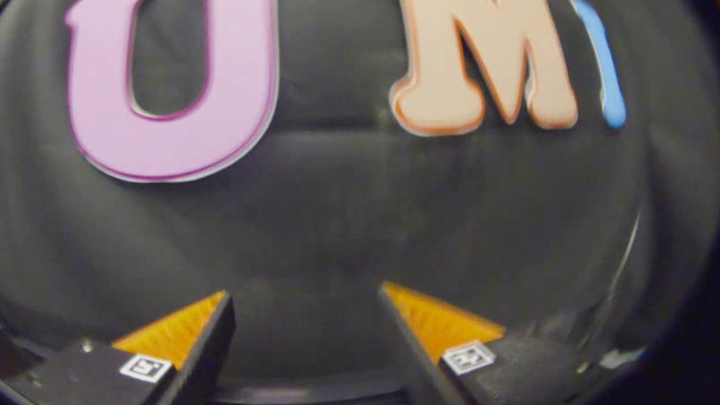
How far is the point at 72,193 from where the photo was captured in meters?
0.206

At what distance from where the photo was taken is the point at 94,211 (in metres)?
0.218

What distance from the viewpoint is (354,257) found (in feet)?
0.987

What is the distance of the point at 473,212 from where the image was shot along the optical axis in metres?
0.331

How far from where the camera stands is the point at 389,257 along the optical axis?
12.26 inches

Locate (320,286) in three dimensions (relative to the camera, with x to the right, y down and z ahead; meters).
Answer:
(-0.039, 0.104, 0.300)

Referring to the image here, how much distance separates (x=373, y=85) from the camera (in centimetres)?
26.2

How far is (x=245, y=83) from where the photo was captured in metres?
0.231

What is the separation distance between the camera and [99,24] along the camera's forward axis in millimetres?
164

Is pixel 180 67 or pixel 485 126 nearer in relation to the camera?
pixel 180 67

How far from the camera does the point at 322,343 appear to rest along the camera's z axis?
320mm

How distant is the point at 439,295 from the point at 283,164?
0.259 m

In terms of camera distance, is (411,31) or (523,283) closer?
(411,31)

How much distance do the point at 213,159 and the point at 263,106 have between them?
0.073 metres

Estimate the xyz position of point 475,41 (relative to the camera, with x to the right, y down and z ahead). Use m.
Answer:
(0.148, -0.207, 0.278)

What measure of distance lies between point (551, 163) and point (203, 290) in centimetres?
48.0

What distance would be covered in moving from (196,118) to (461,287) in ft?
1.237

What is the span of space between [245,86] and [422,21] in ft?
0.674

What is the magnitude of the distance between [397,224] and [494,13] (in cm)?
33.0

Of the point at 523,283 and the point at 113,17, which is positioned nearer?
the point at 113,17

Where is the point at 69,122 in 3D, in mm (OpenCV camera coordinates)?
(-314, -89, 188)
